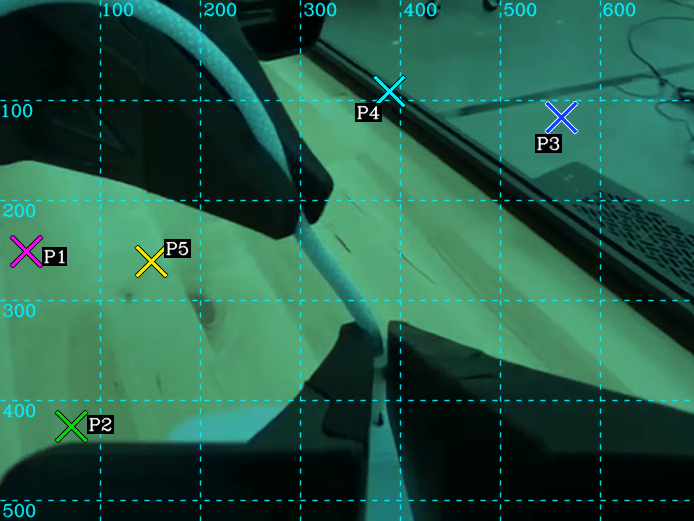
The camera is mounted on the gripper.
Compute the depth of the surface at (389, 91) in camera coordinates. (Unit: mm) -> Approx. 412 millimetres.
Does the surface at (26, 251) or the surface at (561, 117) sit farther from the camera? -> The surface at (561, 117).
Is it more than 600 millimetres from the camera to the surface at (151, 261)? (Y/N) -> N.
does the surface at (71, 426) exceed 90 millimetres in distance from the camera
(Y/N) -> Y.
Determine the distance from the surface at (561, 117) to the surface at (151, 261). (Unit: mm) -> Approx. 2055 millimetres.
